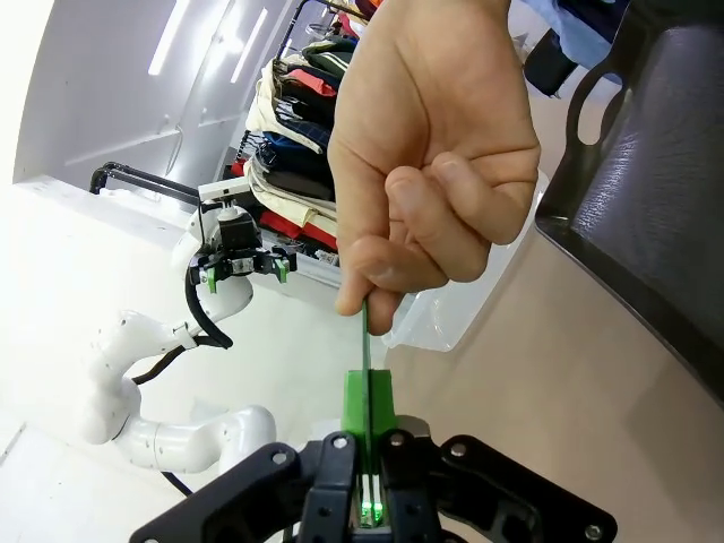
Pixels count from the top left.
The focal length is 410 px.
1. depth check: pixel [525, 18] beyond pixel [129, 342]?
yes
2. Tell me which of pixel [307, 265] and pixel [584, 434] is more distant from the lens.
That's pixel [307, 265].
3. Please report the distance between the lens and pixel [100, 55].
1.75 meters, roughly.
